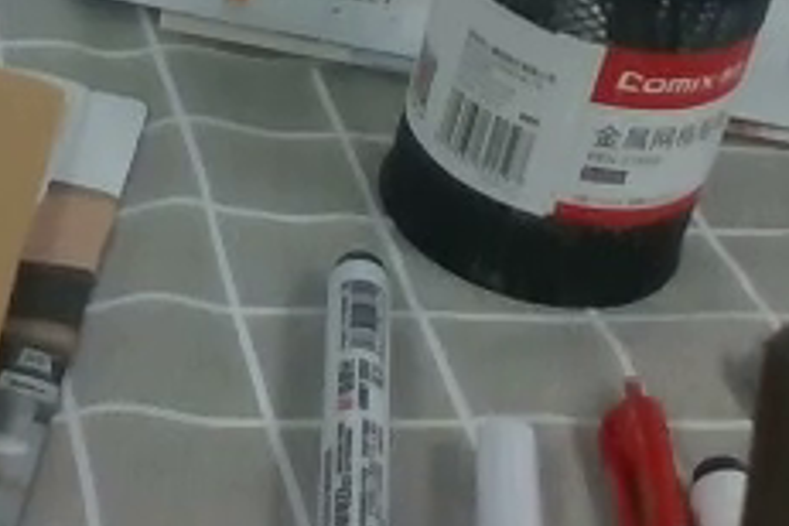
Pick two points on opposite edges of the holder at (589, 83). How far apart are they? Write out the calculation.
True span ≈ 7.8 cm
Edge pixels: (427, 22), (732, 98)
Span in pixels = √((732 - 427)² + (98 - 22)²) = 314 px
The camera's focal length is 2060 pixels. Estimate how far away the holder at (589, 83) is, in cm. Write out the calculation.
Depth = focal length · true span / span in pixels = 2060 · 7.8 / 314 = 51.2 cm
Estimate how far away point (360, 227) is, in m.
0.55
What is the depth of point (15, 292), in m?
0.50
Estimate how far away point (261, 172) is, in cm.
56.7
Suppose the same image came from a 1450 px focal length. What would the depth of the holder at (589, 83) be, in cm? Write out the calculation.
Depth = focal length · true span / span in pixels = 1450 · 7.8 / 314 = 36.0 cm
